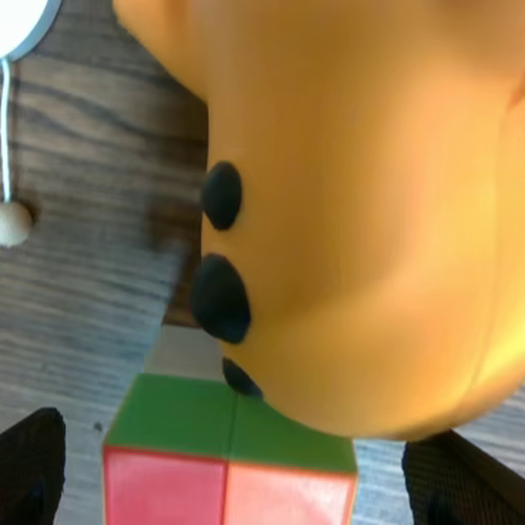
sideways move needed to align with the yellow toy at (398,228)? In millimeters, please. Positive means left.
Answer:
-20
